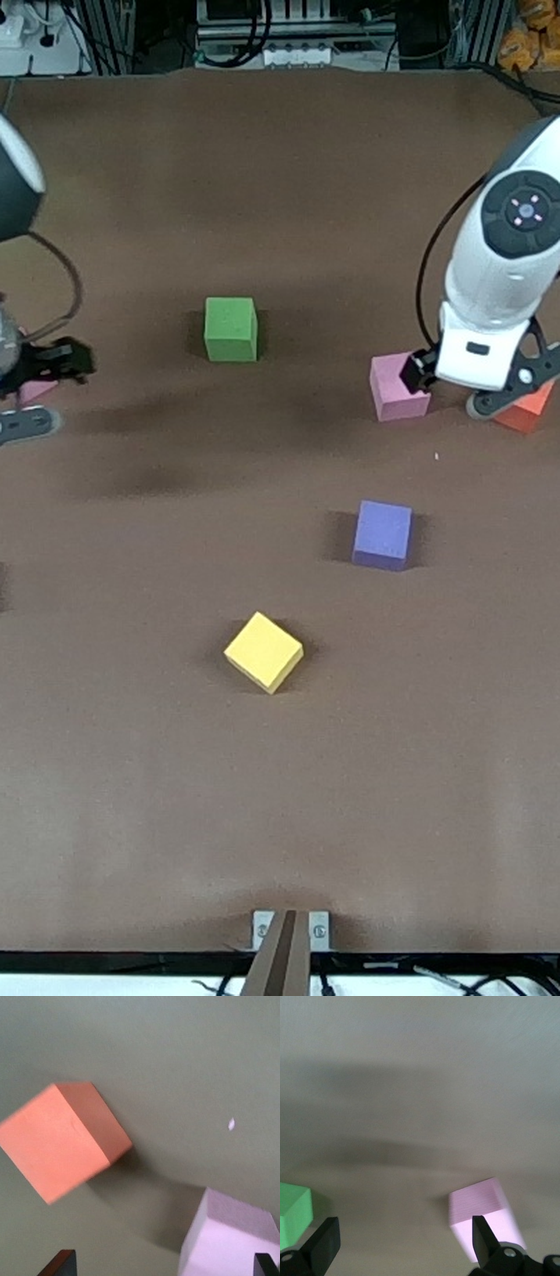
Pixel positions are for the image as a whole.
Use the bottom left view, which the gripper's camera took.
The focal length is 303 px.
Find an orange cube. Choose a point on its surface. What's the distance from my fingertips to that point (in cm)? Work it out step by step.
Where the fingertips would meet: pixel (165, 1267), depth ≈ 16.4 cm
Orange cube: pixel (57, 1150), depth ≈ 19.6 cm
Ahead = object depth − fingertip depth = 19.6 − 16.4 = 3.2 cm
Right of the fingertips ≈ -7.2 cm
Down from the fingertips ≈ -6.4 cm
Distance = √(ahead² + right² + down²) = √(3.2² + (-7.2)² + (-6.4)²) = 10.2 cm
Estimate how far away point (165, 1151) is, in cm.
25.4
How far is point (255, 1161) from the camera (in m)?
0.25
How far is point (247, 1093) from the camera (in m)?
0.24
